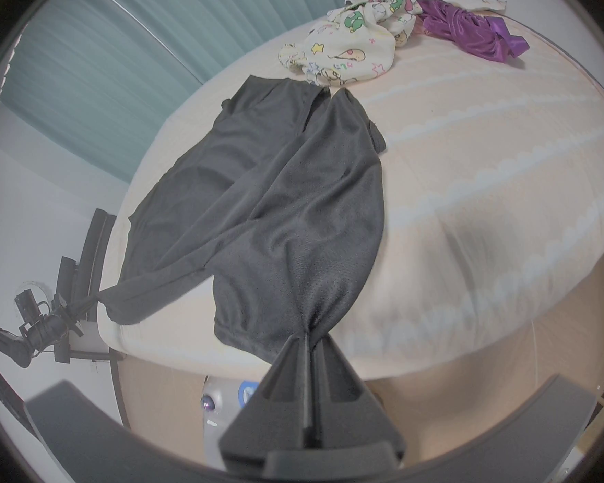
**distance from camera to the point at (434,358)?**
3.6 in

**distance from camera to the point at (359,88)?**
7.3 in

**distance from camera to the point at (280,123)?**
8.3 in

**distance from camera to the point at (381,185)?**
4.9 in

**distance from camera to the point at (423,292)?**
3.9 in

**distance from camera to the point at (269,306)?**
4.9 in

